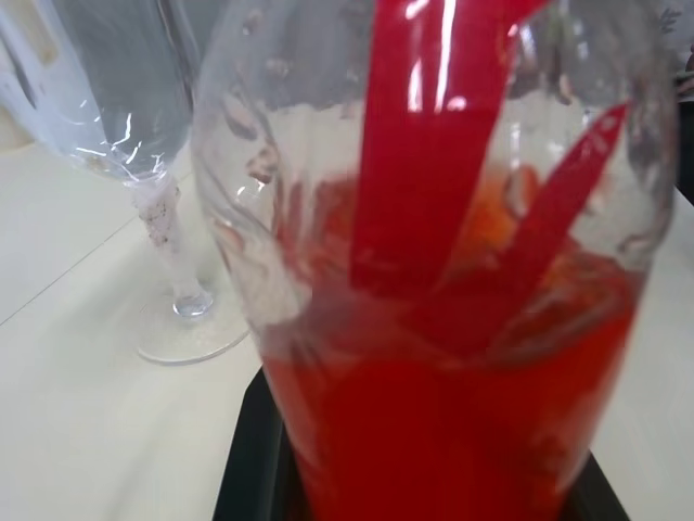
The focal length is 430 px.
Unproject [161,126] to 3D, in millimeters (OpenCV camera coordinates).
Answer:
(-76, -56, 173)

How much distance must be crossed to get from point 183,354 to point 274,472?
17.2cm

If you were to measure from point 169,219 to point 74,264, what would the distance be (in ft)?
0.512

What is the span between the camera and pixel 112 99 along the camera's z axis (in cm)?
16.0

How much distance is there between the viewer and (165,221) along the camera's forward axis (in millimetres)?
196

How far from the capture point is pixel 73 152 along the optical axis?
0.162 metres

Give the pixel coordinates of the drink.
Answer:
[455,434]

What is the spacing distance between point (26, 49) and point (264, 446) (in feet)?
0.515

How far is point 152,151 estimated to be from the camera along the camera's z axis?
175 millimetres

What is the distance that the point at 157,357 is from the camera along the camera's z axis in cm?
21.4

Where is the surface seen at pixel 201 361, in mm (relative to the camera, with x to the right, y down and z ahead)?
(-72, 49, 211)

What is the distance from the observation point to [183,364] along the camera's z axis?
21.0 centimetres

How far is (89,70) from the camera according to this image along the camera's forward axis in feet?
0.496

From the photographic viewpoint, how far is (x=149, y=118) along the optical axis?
0.169m

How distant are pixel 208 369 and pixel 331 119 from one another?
0.132 metres
